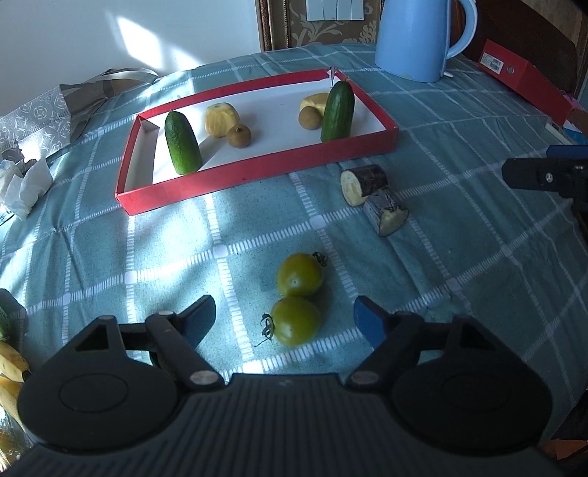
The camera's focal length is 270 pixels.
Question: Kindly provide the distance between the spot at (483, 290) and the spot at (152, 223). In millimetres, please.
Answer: I get 328 mm.

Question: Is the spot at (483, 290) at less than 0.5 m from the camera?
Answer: yes

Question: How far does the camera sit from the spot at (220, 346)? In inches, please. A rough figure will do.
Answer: Looks like 7 in.

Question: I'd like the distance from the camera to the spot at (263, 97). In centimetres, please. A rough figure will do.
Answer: It's about 38 cm away.

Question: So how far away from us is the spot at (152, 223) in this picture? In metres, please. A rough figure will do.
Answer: Depth: 0.26 m.

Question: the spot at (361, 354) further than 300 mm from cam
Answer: no

